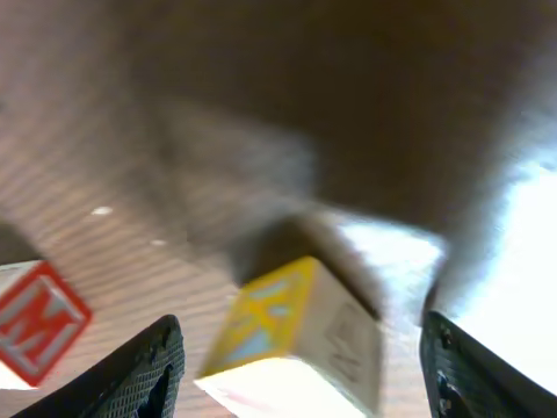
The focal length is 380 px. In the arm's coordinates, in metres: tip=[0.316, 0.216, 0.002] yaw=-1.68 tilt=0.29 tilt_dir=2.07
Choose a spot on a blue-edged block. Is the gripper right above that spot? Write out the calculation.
Blue-edged block: at (298, 337)
Spot straight below the gripper: (294, 345)
Offset right in the image ≈ 0.003 m
Offset up in the image ≈ 0.018 m
Image right, in the arm's axes = (cos(yaw), sin(yaw)) = (cos(-1.68), sin(-1.68)) = (-0.109, -0.994)
Image up, in the arm's axes = (-sin(yaw), cos(yaw)) = (0.994, -0.109)
Move = offset right × image right + offset up × image up = 0.003 × (-0.109, -0.994) + 0.018 × (0.994, -0.109) = (0.018, -0.005) m
Target = tip + move = (0.316, 0.216) + (0.018, -0.005) = (0.334, 0.211) m
Length of the move = √(0.018² + (-0.005)²) = 0.019 m
Lined up (within 0.02 m)? 0.019 < 0.02, so yes
